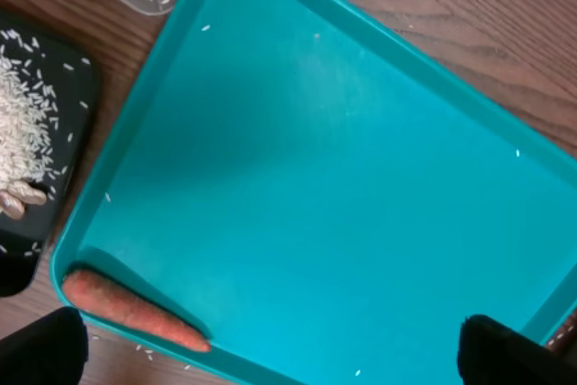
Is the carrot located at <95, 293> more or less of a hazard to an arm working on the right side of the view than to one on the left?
Less
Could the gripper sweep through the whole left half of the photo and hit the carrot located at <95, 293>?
Yes
